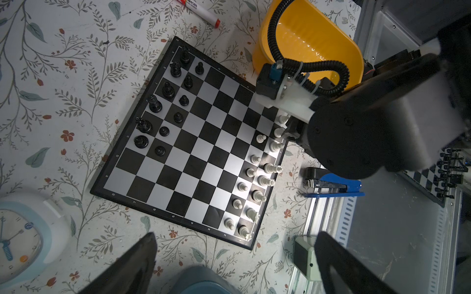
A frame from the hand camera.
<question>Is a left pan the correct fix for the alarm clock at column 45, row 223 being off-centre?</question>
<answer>yes</answer>
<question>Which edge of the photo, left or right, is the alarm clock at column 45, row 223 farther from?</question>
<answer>right</answer>
